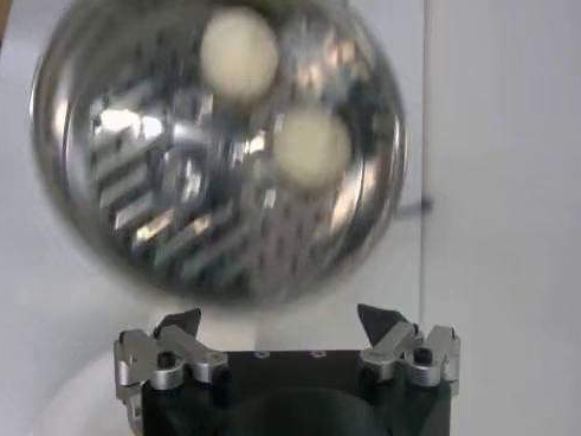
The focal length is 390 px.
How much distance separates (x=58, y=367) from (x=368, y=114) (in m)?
0.44

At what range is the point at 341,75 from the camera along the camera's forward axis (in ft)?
1.26

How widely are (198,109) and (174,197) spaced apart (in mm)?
89

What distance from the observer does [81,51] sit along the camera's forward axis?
31.8cm

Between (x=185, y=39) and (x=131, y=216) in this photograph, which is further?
(x=185, y=39)

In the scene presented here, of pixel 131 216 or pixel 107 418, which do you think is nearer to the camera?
pixel 131 216

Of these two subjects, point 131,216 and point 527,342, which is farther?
point 527,342

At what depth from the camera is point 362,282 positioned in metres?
0.54

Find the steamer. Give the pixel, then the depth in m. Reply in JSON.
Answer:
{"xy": [154, 202], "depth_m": 0.346}

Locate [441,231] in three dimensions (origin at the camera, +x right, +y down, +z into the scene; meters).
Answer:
(0.219, 0.020, 0.584)

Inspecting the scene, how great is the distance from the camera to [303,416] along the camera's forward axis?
0.12 m

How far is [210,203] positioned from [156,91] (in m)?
0.12

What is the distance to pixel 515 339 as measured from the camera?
0.58m

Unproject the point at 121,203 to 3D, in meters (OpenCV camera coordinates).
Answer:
(-0.151, -0.013, 0.338)

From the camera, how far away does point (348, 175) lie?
1.227 ft

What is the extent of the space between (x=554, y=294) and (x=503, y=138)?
254mm

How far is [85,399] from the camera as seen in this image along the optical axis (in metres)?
0.41

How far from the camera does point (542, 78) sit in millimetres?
684
